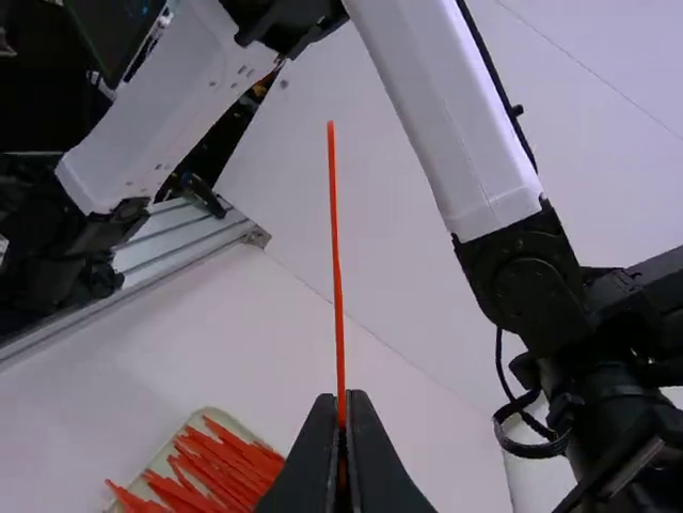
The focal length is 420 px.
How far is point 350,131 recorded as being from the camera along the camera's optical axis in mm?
764

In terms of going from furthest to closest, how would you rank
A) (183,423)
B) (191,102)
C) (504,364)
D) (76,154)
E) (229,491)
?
(504,364)
(183,423)
(229,491)
(76,154)
(191,102)

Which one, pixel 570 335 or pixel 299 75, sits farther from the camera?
pixel 299 75

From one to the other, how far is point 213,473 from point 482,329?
574 mm

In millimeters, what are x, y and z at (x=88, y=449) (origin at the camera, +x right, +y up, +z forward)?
(-229, -169, 372)

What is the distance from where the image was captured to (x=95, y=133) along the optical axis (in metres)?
0.32

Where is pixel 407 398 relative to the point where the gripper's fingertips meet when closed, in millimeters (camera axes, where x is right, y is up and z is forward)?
(115, -211, 658)

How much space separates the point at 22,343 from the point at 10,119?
4.483ft

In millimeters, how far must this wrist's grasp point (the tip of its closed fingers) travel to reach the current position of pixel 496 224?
165

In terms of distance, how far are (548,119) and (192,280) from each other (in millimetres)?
638

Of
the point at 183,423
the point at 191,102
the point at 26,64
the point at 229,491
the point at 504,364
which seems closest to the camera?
the point at 191,102

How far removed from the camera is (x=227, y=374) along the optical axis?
541mm

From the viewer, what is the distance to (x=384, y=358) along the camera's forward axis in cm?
81.3

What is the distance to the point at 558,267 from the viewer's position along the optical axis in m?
0.22

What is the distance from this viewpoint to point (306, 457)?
6.4 centimetres

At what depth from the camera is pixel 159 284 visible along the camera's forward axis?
587 mm

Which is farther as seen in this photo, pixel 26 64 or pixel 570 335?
pixel 26 64

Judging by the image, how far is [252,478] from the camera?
43.7cm

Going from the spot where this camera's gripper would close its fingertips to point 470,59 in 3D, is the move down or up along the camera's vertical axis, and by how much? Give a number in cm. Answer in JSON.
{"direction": "up", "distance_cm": 14.2}

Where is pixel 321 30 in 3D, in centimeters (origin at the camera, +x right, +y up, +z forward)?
(-1.6, 16.9, 30.5)

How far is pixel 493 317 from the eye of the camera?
0.780 feet

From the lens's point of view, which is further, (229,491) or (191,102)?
(229,491)

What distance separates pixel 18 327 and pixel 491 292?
40.9 centimetres

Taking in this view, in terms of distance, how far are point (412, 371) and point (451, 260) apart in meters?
0.24

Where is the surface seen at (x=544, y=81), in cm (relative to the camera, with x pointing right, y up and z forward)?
(33.2, 29.5, 68.2)

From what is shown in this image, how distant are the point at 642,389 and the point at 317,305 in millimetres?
646

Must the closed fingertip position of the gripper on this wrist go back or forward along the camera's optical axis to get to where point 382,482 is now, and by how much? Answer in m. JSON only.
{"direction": "back", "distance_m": 0.037}
